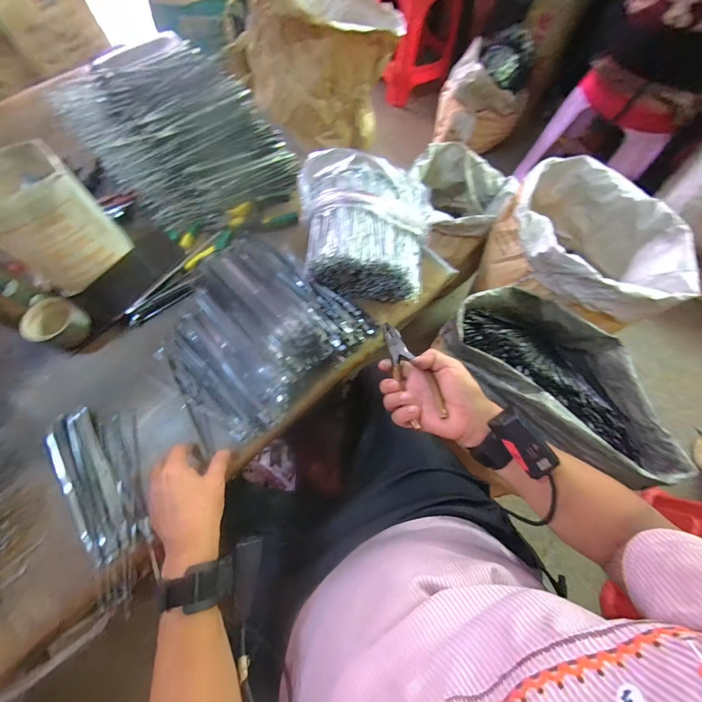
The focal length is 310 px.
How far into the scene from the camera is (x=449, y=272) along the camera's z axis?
527 mm

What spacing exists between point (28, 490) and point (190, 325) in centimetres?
27.5

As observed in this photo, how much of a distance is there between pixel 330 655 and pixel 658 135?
5.197ft

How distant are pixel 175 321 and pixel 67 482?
9.50 inches

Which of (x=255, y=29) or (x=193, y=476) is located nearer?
(x=193, y=476)

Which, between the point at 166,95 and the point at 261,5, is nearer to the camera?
the point at 166,95

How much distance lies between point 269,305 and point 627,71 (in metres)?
1.362

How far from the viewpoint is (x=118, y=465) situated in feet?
1.324

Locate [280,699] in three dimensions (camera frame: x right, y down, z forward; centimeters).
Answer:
(-8.0, 39.7, 35.7)

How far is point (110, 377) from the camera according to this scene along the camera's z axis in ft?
1.487

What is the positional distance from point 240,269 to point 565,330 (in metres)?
0.622

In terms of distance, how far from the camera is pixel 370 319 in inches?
19.10

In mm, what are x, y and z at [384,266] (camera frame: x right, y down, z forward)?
(45, -115, 428)

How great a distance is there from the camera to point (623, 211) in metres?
0.718

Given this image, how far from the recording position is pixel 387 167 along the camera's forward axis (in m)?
0.470

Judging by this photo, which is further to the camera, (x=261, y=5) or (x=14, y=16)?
(x=14, y=16)

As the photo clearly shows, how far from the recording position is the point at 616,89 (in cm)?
100.3

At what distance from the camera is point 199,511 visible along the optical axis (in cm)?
31.8

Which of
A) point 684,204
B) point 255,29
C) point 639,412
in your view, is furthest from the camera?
point 684,204

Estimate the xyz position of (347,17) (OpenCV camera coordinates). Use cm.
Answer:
(-1.1, -96.2, 90.3)

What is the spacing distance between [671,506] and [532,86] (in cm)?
184.1

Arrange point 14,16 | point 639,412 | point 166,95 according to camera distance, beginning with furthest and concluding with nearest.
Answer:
point 14,16 → point 639,412 → point 166,95

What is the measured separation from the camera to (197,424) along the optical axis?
42.5cm
